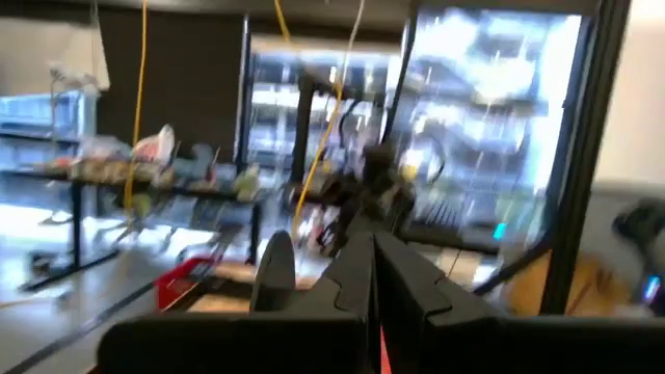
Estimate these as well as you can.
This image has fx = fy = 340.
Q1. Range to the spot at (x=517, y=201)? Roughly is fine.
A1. It's 3.3 meters away.

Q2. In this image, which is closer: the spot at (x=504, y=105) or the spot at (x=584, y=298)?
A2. It's the spot at (x=584, y=298).

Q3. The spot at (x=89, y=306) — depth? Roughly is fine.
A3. Approximately 2.1 meters.

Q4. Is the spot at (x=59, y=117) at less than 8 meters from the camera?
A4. Yes

